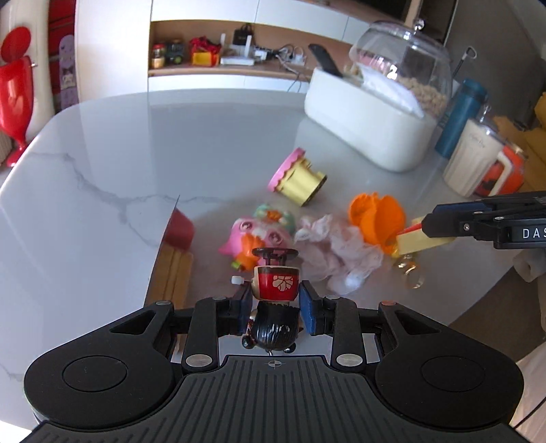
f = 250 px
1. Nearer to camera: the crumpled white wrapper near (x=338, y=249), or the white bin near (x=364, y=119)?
crumpled white wrapper
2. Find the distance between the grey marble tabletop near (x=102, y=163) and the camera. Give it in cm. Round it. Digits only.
28
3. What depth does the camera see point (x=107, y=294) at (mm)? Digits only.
173
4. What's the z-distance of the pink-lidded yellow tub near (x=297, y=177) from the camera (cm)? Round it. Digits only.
25
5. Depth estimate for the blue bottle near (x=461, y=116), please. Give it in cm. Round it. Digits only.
43
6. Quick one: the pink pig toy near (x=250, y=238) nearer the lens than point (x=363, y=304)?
yes
